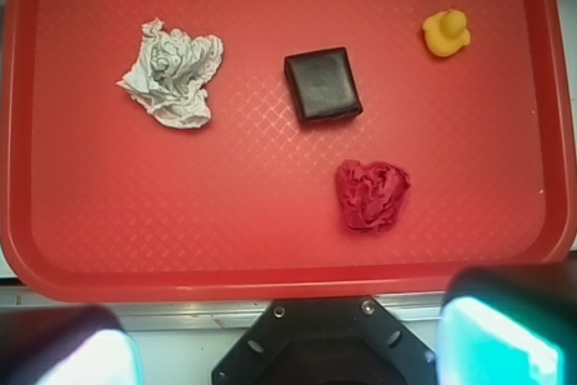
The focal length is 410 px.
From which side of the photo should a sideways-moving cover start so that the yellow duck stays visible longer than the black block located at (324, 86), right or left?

left

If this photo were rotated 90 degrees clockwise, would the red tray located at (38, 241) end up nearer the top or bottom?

top

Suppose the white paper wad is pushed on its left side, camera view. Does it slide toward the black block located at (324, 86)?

yes

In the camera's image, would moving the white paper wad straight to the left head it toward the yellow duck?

no

